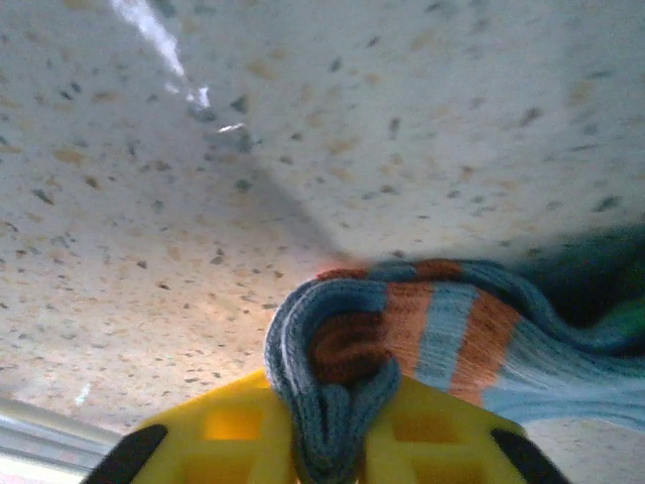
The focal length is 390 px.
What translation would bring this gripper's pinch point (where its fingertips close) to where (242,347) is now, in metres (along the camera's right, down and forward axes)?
(-0.025, -0.004, 0.021)

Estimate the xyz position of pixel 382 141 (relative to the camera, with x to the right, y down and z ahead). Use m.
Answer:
(0.010, -0.016, 0.063)

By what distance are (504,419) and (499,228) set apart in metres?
0.035

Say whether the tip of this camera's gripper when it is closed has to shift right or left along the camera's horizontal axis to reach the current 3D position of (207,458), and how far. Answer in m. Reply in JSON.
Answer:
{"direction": "left", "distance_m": 0.018}

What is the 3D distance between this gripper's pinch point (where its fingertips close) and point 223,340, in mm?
35

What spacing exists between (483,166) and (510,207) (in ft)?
0.040

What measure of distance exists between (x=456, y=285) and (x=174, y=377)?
9.6 cm

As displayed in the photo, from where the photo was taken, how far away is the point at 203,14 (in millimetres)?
49

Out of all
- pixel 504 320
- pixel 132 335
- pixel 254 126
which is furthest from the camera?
pixel 132 335

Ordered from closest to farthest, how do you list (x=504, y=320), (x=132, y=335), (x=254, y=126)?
(x=254, y=126) < (x=504, y=320) < (x=132, y=335)

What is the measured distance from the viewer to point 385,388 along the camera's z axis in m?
0.076

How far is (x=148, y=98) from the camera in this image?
58 millimetres

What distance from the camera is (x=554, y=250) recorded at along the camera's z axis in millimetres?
82

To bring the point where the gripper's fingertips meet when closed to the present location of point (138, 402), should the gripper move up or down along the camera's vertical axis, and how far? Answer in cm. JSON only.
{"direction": "down", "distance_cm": 2.6}

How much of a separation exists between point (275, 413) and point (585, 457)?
210 millimetres

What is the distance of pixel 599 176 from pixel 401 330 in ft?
0.160

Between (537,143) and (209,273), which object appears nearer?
(537,143)

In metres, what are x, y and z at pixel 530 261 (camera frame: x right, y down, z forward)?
(0.045, 0.004, 0.085)

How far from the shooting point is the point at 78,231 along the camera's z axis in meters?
0.078

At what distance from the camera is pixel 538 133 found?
62mm

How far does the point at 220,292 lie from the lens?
3.70 inches

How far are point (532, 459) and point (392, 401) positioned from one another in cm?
2.4

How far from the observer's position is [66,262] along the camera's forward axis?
85 mm

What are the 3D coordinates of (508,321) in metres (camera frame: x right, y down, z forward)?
(0.041, 0.018, 0.086)

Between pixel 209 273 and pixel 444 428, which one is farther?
pixel 209 273

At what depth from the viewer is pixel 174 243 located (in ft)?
0.266

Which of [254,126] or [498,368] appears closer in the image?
[254,126]
